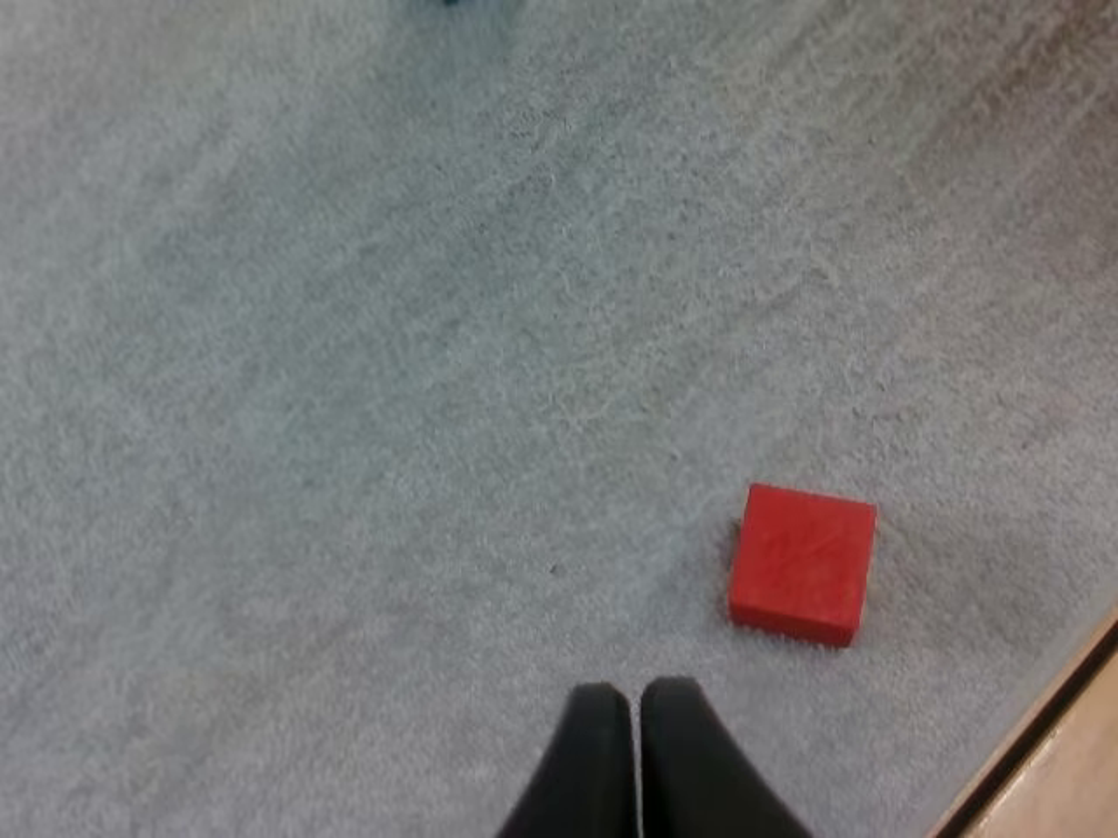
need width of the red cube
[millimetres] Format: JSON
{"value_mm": 40}

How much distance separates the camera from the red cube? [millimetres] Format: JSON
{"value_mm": 324}

